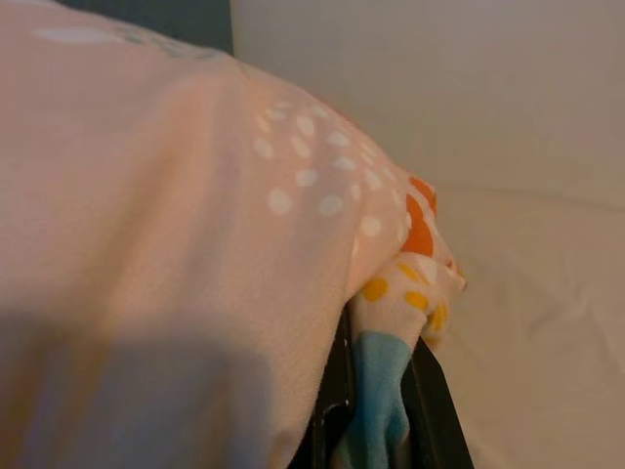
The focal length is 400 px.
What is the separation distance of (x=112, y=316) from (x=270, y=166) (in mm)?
46

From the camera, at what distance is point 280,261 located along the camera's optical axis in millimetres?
73

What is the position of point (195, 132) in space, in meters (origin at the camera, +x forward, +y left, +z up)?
(0.083, 0.025, 0.021)

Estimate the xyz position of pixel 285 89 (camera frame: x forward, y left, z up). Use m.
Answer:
(0.124, 0.009, 0.045)

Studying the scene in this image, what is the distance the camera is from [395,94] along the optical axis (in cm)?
83.7

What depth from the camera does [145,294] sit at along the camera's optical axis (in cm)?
6.6

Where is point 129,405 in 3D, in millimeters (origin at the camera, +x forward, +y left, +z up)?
(64, 30, -28)

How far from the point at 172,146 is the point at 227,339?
0.039m

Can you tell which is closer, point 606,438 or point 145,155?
point 145,155

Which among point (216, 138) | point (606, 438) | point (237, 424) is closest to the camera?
point (237, 424)

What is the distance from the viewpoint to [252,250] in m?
0.072

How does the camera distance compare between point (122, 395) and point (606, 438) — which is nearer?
point (122, 395)

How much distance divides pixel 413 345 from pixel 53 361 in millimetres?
61

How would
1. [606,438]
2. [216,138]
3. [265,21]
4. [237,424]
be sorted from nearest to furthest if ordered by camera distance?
[237,424], [216,138], [606,438], [265,21]

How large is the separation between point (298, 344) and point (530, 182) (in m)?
0.942

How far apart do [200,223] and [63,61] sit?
5.5 cm

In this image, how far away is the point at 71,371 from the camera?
6.4cm

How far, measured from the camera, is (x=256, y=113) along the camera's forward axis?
0.339 ft

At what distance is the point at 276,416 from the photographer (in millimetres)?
62

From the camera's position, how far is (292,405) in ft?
0.206

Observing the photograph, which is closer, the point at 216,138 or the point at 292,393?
the point at 292,393

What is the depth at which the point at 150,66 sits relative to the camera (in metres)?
0.100

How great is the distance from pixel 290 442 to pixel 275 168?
5.6 centimetres
